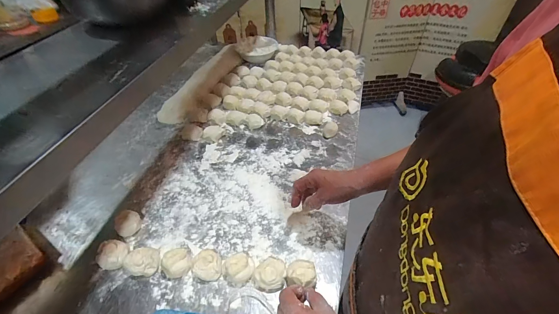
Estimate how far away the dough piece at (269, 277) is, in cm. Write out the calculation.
Endpoints: (269, 257), (269, 292)
Real span: about 6.4 cm
Span in pixels = 292 - 257 = 35 px
Focal length: about 270 px
Depth = focal length * real span / span in pixels = 270 * 6.4 / 35 = 49.4 cm
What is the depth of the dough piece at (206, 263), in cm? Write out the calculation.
Endpoints: (206, 249), (206, 281)
Real span: about 6.1 cm
Span in pixels = 281 - 249 = 32 px
Depth = focal length * real span / span in pixels = 270 * 6.1 / 32 = 51.5 cm
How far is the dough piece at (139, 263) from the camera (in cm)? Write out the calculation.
Endpoints: (123, 261), (160, 261)
Real span: about 7.1 cm
Span in pixels = 160 - 123 = 37 px
Depth = focal length * real span / span in pixels = 270 * 7.1 / 37 = 51.8 cm
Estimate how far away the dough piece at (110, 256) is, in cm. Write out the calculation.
Endpoints: (97, 250), (129, 250)
Real span: about 6.2 cm
Span in pixels = 129 - 97 = 32 px
Depth = focal length * real span / span in pixels = 270 * 6.2 / 32 = 52.3 cm
